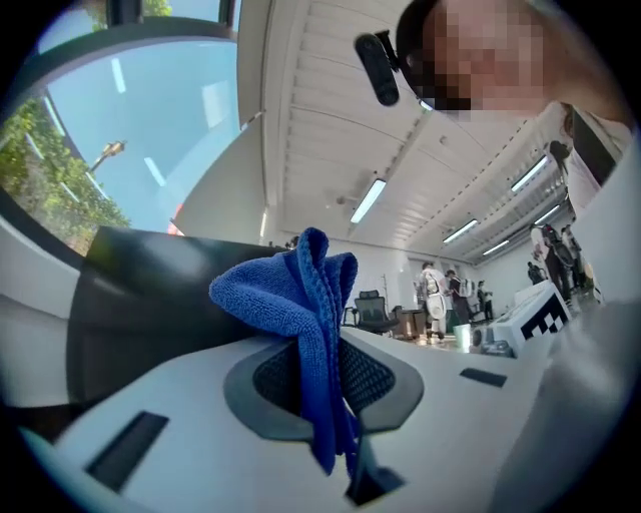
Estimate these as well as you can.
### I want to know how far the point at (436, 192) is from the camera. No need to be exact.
2.5 meters

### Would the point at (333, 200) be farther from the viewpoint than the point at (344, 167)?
Yes

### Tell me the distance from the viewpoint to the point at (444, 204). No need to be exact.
2.7 meters

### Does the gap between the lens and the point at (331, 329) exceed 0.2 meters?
No

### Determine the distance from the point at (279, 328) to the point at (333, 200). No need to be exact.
3.2 meters

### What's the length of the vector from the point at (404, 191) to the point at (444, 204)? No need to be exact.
1.1 meters

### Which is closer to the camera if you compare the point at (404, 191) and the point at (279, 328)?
The point at (279, 328)

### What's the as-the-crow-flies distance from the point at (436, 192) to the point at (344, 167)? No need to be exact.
1.9 meters

